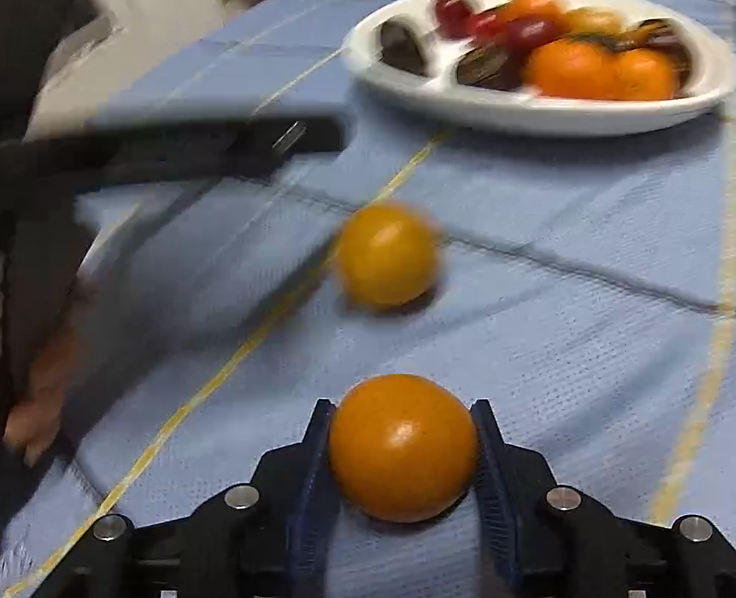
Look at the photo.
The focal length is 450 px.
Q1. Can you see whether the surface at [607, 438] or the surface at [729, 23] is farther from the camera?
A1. In this photo, of the surface at [607, 438] and the surface at [729, 23], the more distant one is the surface at [729, 23].

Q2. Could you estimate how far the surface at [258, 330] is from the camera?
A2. The distance from the camera to the surface at [258, 330] is 17.6 cm.

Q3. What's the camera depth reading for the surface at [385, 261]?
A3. The surface at [385, 261] appears at a camera distance of 14.4 cm.

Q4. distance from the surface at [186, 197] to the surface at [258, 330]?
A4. Measured in 3D, the distance from the surface at [186, 197] to the surface at [258, 330] is 12.7 cm.

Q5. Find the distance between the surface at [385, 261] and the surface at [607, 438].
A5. In the real scene, the surface at [385, 261] and the surface at [607, 438] are separated by 8.9 cm, point to point.

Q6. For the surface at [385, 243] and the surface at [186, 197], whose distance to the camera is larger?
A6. Out of the surface at [385, 243] and the surface at [186, 197], the one further from the camera is the surface at [186, 197].

